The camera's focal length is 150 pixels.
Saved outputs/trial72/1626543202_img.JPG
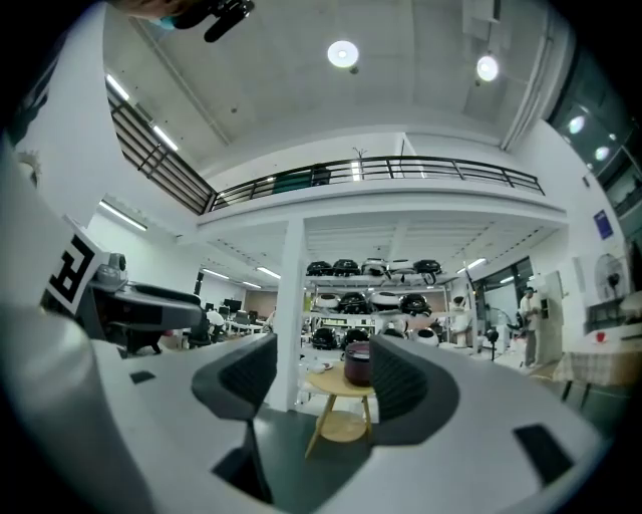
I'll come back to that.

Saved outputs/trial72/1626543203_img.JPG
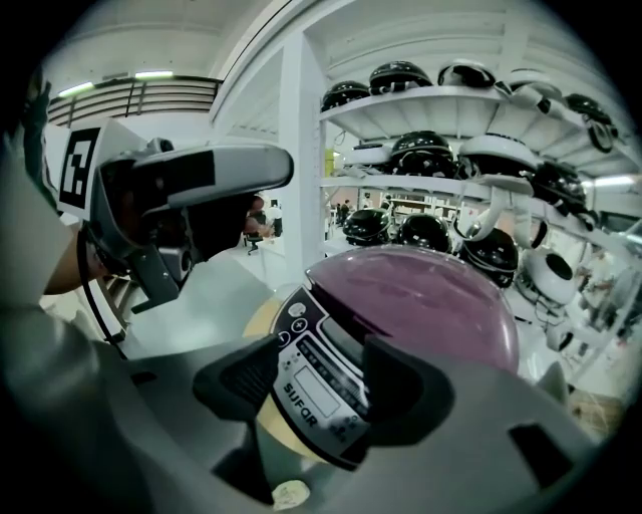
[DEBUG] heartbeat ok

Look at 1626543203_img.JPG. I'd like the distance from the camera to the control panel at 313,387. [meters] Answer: Roughly 0.09 meters
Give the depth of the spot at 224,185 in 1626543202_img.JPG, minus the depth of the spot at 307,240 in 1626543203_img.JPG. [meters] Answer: 3.38 meters
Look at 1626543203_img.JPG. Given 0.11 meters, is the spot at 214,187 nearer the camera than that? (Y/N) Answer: Y
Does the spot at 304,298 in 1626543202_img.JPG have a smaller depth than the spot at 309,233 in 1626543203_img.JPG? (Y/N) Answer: N
